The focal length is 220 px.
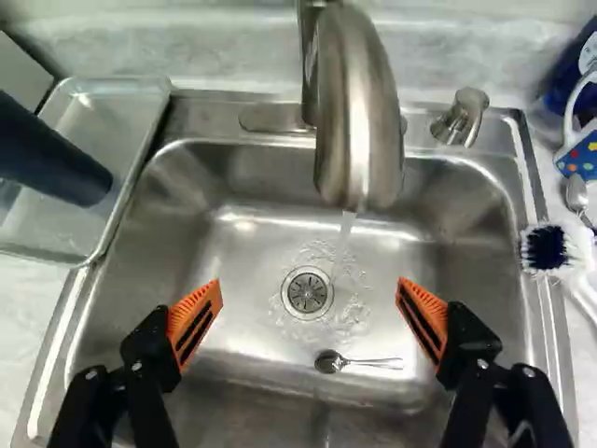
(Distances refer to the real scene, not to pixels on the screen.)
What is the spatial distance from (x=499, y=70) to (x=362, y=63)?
1.161 ft

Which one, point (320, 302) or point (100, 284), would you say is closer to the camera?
point (100, 284)

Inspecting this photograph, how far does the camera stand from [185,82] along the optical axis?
0.391m

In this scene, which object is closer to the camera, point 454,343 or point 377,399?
point 454,343

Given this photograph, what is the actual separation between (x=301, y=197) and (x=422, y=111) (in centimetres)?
25.4

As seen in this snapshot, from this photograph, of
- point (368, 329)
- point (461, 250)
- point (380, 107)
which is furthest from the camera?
point (368, 329)

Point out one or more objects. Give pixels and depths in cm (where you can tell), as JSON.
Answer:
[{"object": "cup", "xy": [56, 159], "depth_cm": 25.8}, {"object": "spoon", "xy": [359, 362], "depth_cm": 41.6}, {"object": "faucet handle", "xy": [462, 116], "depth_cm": 28.8}, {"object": "drain", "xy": [307, 292], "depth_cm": 46.8}, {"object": "tray", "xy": [110, 207]}]

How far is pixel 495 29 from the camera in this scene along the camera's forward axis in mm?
273

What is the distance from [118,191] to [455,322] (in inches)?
17.03

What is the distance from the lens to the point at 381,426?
358 millimetres

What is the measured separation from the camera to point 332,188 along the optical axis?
4.81 inches

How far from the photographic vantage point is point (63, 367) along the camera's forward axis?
0.875ft

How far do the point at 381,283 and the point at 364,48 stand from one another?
0.421 metres

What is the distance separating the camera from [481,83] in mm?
332

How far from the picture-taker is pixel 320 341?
0.435 m

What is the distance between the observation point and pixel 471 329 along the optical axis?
111 mm

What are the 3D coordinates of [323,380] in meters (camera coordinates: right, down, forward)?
(0.030, 0.274, 0.411)

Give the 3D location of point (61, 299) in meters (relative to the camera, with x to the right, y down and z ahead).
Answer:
(-0.326, 0.088, 0.285)
